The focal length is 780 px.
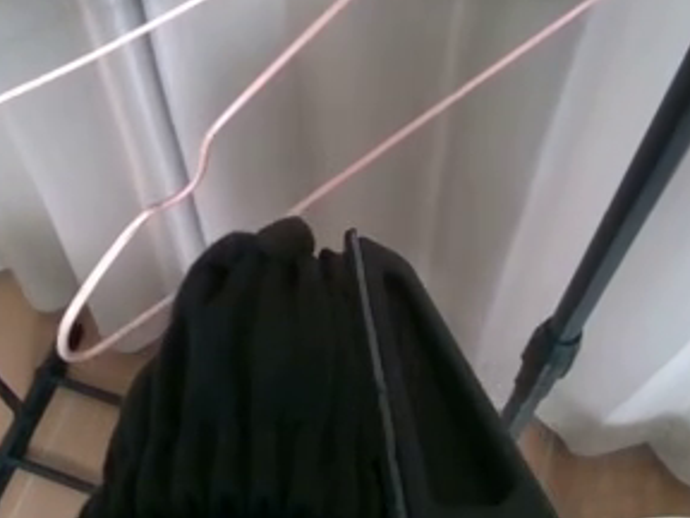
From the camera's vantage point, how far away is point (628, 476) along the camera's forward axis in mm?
1338

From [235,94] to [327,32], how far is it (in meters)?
0.13

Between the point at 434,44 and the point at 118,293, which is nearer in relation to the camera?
the point at 434,44

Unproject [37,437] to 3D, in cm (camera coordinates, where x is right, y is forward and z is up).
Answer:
(-55.8, 136.1, -32.4)

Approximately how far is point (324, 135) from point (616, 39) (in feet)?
1.15

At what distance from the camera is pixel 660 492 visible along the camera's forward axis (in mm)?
1324

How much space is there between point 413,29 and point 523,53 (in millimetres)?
103

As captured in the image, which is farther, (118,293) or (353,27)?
(118,293)

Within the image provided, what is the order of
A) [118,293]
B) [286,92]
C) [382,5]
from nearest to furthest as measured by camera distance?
1. [382,5]
2. [286,92]
3. [118,293]

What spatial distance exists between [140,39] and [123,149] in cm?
29.8

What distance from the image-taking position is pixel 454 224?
3.113 ft

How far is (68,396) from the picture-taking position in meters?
1.41

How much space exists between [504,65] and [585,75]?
8.1 centimetres

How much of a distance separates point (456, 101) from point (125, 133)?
44.5 centimetres

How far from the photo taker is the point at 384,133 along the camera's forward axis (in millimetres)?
843

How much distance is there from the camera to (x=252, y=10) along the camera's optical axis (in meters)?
0.75

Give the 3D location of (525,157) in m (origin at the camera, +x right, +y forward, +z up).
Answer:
(0.169, 0.765, 0.095)

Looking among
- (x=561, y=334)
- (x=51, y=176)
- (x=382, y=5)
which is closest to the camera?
(x=561, y=334)

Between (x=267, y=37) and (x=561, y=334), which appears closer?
(x=561, y=334)

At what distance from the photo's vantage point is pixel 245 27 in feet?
2.50

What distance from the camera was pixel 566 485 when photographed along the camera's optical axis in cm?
132.5

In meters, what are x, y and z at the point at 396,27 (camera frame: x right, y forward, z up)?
(0.045, 0.720, 0.206)

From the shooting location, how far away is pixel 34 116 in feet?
3.08
